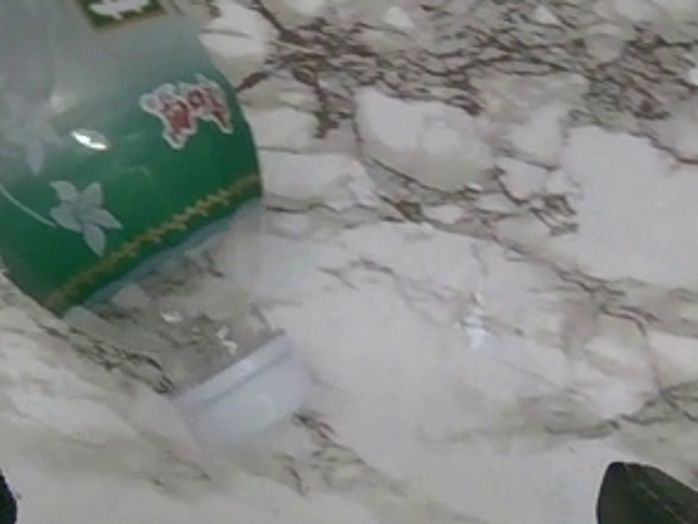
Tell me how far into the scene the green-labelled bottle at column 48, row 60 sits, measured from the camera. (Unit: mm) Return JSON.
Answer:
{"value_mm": 206}
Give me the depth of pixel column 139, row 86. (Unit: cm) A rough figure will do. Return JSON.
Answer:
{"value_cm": 21}
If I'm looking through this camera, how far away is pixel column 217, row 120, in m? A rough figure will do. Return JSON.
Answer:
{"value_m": 0.22}
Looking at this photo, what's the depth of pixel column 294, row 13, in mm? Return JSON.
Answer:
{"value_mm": 281}
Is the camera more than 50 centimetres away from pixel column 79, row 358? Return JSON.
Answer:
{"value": false}
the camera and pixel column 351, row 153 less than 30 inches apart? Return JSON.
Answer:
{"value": true}
